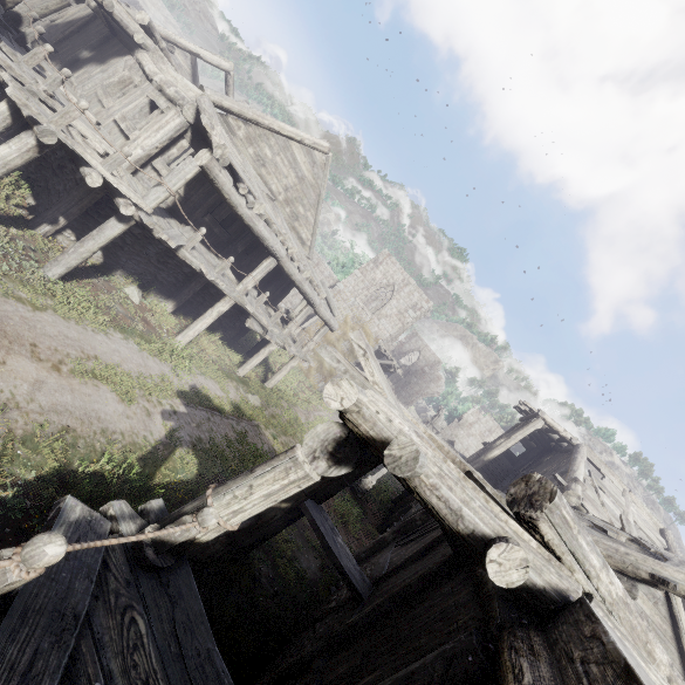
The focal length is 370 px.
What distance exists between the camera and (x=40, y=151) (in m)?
7.62

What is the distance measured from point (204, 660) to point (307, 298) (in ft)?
46.1

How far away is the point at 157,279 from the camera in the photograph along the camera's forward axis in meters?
13.8

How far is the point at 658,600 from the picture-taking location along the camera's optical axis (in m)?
10.1

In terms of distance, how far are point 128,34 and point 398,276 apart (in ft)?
70.4

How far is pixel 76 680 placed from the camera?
2.64 m

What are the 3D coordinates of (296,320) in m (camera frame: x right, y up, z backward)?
(-2.11, 1.06, -17.44)

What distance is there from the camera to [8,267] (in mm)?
8273

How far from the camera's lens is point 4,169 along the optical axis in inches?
293

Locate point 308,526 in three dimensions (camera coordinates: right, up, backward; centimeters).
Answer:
(-116, -632, -1307)

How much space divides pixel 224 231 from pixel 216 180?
378 centimetres

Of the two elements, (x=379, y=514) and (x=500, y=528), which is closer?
(x=500, y=528)

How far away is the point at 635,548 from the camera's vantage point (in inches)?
325

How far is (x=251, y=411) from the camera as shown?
14787 mm

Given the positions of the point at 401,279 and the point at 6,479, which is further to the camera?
the point at 401,279

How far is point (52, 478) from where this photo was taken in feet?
19.3

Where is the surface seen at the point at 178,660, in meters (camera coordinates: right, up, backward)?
(-1.42, -2.76, -3.34)

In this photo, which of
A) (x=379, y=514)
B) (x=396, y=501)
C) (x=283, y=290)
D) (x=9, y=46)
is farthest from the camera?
(x=396, y=501)

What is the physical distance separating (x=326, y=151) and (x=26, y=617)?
50.0 ft

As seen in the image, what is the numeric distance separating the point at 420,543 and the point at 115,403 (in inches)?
297

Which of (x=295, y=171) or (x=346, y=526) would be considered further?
(x=346, y=526)

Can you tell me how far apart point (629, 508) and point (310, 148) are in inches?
783

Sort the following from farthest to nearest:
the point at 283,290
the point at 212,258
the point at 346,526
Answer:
the point at 283,290 > the point at 346,526 > the point at 212,258
